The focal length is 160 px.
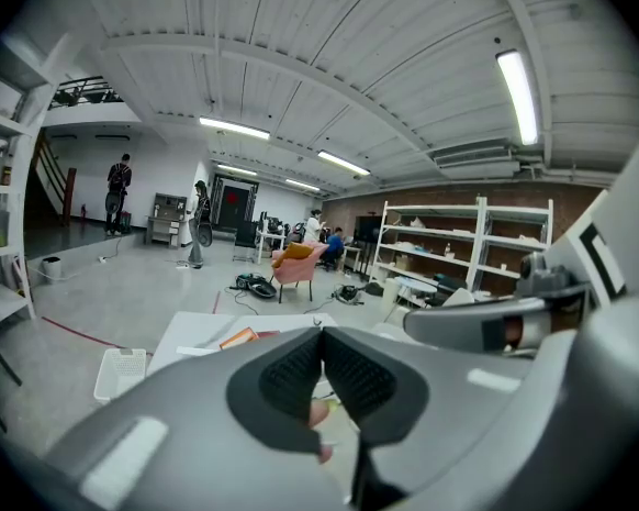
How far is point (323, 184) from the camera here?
5.567m

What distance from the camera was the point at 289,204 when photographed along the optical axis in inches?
220.19

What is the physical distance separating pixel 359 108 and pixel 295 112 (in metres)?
1.135

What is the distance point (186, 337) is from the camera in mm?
605

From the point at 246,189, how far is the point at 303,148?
10.979ft

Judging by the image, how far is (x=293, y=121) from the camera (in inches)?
92.19

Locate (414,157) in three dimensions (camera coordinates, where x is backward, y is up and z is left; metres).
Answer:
(-2.699, 1.923, -1.899)

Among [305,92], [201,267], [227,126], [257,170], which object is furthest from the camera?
[257,170]

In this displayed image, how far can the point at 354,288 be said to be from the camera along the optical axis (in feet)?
9.320

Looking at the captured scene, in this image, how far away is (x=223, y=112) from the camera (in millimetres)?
2060

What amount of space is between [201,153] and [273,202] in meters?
2.701

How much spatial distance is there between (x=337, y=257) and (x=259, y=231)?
2.195 metres

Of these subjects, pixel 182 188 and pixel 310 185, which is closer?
pixel 182 188

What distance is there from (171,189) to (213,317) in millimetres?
4279

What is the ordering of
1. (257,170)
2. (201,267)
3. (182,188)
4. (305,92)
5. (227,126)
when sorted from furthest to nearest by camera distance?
(257,170) > (182,188) > (201,267) > (227,126) > (305,92)

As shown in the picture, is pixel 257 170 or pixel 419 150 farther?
pixel 257 170

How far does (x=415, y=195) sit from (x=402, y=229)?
45.46 inches

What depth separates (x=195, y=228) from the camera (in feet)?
8.502

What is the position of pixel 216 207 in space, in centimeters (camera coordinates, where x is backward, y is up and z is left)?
(-530.7, 172.6, 375.5)

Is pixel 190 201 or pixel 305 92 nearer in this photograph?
pixel 305 92

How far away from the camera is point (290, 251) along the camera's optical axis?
6.637ft

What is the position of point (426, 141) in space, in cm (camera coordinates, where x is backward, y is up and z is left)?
(-207.7, 185.9, -177.5)

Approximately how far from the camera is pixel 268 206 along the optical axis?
17.459 ft
